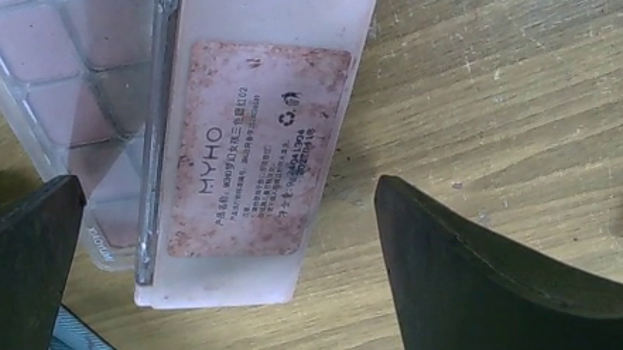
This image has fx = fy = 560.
Say how far the tool tip is from the pink eyeshadow palette at column 254, row 153. In cm, please. Roughly is fine.
Around 2 centimeters

